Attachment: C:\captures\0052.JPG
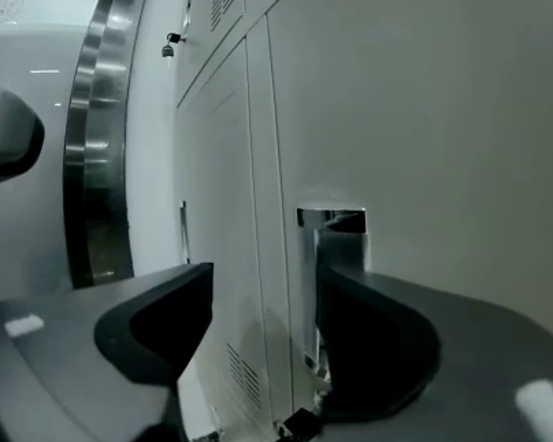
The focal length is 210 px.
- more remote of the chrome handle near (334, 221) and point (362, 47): the chrome handle near (334, 221)
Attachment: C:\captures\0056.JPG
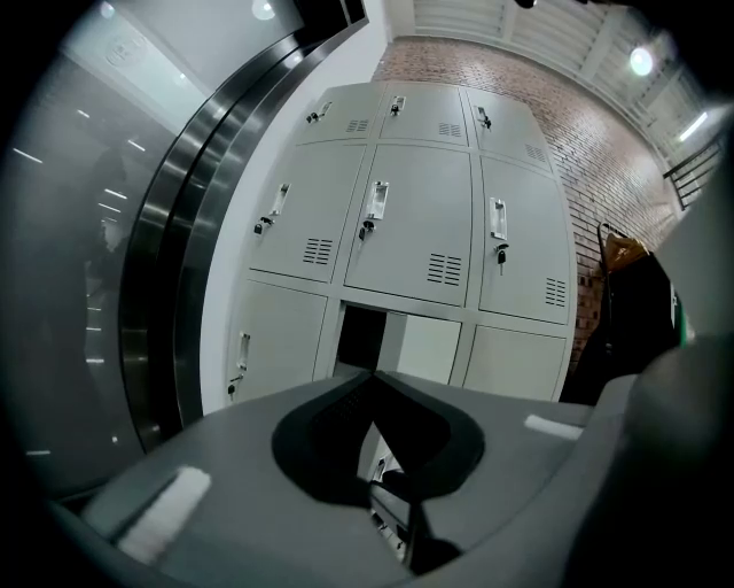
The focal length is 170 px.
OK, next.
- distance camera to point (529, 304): 29.4 centimetres
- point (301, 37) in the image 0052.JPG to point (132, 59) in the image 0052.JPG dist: 43.3 centimetres
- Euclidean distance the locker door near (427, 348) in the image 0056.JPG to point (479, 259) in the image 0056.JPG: 21.7 centimetres
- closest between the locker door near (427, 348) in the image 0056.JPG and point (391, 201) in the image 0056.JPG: the locker door near (427, 348) in the image 0056.JPG
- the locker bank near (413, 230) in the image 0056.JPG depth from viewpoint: 36.0 centimetres
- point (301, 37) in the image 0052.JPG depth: 8.7 centimetres
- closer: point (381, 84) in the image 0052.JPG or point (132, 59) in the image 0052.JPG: point (381, 84) in the image 0052.JPG
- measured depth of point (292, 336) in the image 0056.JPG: 38.3 centimetres
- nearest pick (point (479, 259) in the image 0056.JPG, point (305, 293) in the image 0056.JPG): point (479, 259) in the image 0056.JPG
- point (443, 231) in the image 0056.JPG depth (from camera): 34.7 centimetres
